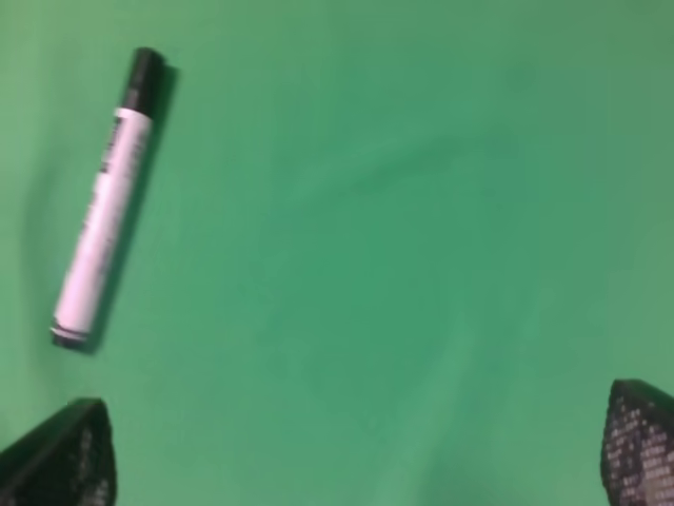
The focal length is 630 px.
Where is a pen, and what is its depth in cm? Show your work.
Location: (107, 200)
Edges: (68, 345), (155, 52)
Apparent span = sqrt((155 - 68)^2 + (345 - 52)^2) = 306 px
True span: about 14.6 cm
Distance from the camera = focal length * true span / apparent span = 630 * 14.6 / 306 = 30.1 cm
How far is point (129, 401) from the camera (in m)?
0.30
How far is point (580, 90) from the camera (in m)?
0.33
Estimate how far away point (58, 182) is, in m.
0.31
